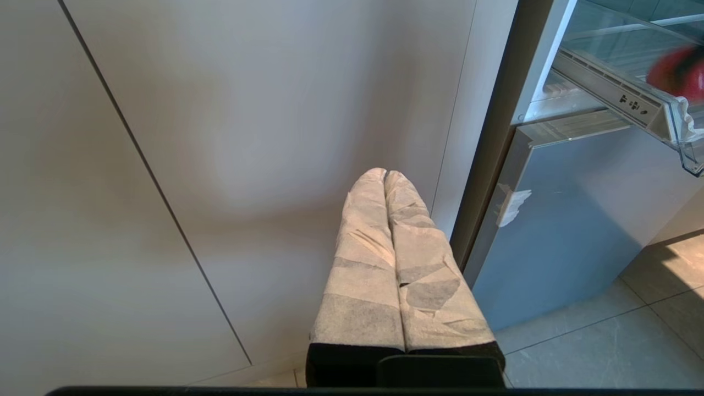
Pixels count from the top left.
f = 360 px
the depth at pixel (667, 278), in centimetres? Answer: 128.6 centimetres.
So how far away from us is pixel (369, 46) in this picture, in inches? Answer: 17.7 inches.
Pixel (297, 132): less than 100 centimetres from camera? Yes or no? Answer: Yes.
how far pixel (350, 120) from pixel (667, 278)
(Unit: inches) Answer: 56.3 inches.
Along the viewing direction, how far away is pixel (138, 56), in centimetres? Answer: 36.5 centimetres.
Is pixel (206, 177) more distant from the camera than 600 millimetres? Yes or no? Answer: No.
